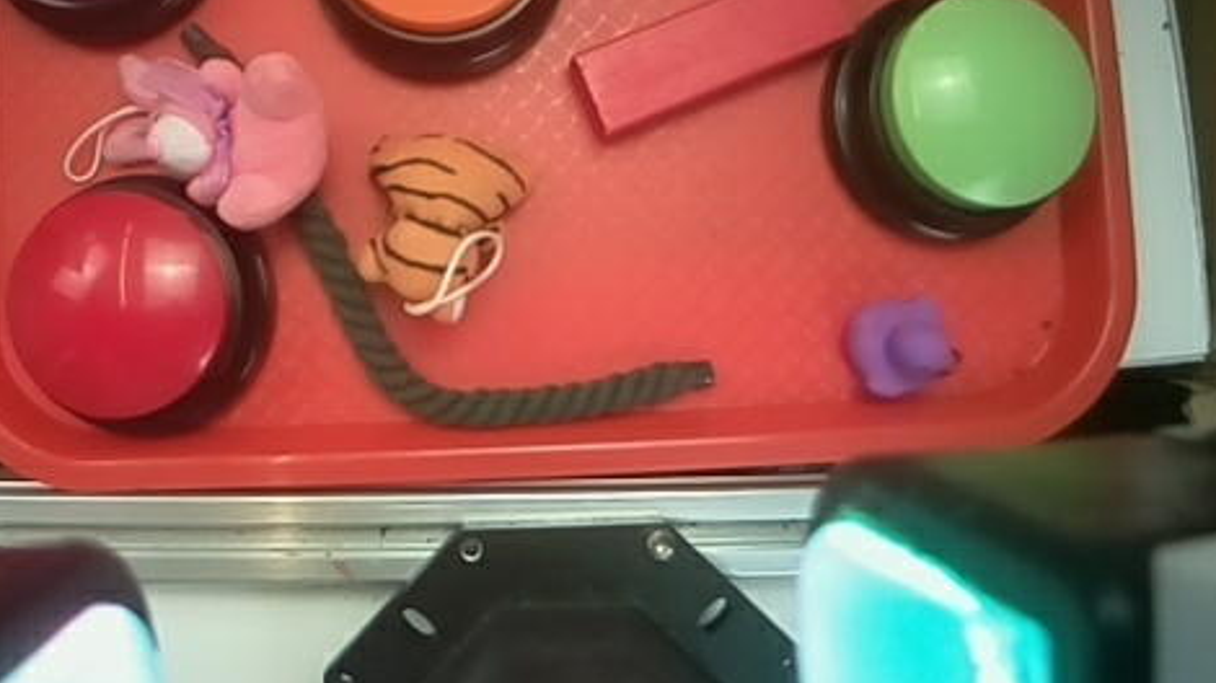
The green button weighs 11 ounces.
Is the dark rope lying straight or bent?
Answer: The dark rope is bent in a curve.
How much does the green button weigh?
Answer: The green button weighs 11 ounces.
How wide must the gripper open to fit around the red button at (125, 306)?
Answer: approx. 7.0 centimeters
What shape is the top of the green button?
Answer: A round dome
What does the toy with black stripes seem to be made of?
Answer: Soft plush fabric
